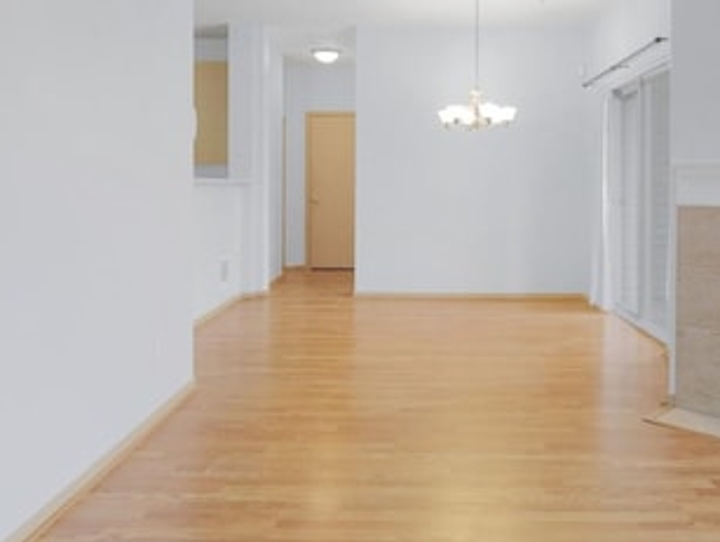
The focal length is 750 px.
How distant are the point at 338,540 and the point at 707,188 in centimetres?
238

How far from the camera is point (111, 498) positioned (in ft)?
9.33

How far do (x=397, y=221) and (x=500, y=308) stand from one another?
1.42 m

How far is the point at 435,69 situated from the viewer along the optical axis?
735cm

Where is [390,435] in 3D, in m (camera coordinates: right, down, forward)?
(0.15, 0.72, 3.44)

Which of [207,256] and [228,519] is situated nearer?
[228,519]

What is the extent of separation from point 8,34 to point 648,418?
10.2 ft

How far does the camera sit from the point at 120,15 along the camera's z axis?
3.00 m

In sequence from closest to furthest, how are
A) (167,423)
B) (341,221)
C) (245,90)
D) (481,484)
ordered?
1. (481,484)
2. (167,423)
3. (245,90)
4. (341,221)

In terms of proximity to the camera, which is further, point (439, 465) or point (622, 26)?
point (622, 26)

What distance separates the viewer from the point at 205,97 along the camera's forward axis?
788cm

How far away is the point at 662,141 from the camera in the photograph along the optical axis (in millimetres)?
5376

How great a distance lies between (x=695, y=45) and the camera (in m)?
3.49

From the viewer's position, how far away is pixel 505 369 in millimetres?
4580

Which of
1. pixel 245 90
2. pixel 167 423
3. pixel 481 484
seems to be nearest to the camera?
pixel 481 484

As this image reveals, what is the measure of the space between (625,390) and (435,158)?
3884mm

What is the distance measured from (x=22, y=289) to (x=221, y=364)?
97.8 inches

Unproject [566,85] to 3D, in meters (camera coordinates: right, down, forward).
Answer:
(2.10, -1.88, 7.22)

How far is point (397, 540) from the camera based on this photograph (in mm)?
2456

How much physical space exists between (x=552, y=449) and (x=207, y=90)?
5887 mm

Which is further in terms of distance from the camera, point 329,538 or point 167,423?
point 167,423

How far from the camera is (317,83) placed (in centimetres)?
1001

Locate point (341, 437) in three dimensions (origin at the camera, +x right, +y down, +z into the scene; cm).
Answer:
(-7, 72, 342)
